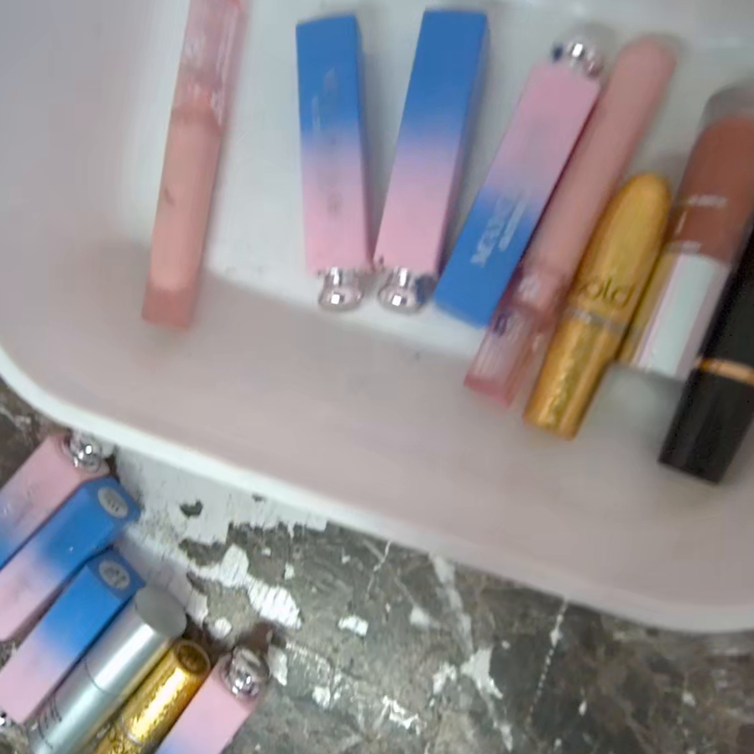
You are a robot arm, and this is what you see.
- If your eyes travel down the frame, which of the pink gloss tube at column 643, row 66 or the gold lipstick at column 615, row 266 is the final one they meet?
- the gold lipstick
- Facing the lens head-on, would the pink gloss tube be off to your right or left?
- left
